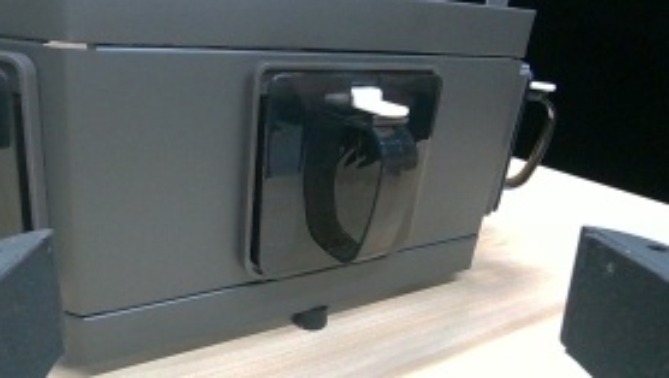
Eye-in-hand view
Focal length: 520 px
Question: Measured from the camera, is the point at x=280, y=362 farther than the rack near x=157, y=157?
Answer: Yes.

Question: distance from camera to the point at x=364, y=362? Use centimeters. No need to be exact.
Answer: Approx. 22 centimeters.

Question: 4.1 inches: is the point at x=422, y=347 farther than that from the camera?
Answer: Yes.

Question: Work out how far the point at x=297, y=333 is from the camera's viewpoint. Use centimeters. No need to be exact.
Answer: Approx. 24 centimeters.

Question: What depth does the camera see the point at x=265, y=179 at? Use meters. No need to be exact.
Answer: Approx. 0.19 meters.

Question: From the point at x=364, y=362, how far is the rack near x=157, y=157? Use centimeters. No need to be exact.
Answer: Approx. 12 centimeters.

